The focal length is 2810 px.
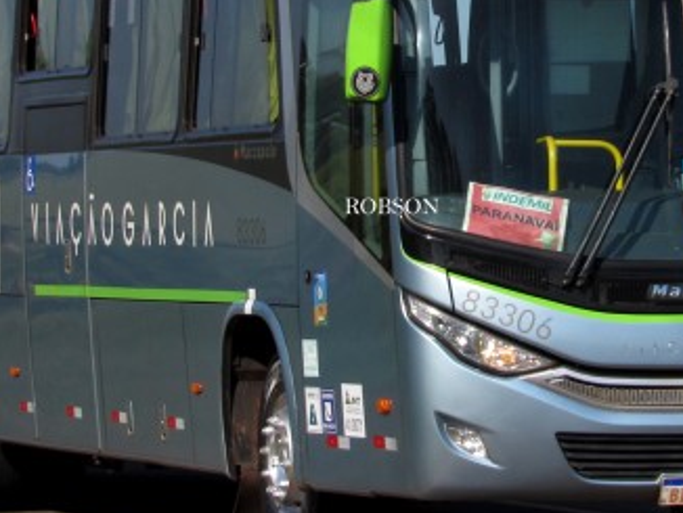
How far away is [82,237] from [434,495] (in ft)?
14.9

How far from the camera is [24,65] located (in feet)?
57.1

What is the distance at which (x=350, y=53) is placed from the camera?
40.5ft

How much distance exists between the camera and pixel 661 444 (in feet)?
40.3

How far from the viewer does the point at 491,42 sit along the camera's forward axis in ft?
41.2

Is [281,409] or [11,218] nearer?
[281,409]

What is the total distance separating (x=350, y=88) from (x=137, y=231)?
353cm

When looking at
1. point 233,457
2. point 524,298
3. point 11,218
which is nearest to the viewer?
point 524,298

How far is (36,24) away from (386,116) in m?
5.38

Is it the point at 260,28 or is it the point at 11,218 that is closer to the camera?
the point at 260,28

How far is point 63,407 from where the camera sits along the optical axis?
660 inches

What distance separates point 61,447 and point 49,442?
0.23m

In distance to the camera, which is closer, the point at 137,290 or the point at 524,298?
the point at 524,298

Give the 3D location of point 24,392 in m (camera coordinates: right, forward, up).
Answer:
(-1.95, 17.38, -0.84)

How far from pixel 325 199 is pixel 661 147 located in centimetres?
170

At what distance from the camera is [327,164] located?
519 inches

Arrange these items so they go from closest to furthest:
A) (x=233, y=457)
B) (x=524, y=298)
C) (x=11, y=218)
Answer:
1. (x=524, y=298)
2. (x=233, y=457)
3. (x=11, y=218)

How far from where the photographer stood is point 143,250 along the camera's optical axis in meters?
15.5

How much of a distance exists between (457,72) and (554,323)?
1.23 metres

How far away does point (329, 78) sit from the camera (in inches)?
523

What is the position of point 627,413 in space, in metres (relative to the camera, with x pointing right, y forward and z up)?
(1.24, 12.23, -0.68)

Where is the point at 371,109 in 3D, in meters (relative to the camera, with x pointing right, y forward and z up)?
(0.14, 12.61, 0.66)

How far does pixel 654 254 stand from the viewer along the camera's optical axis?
1231 cm
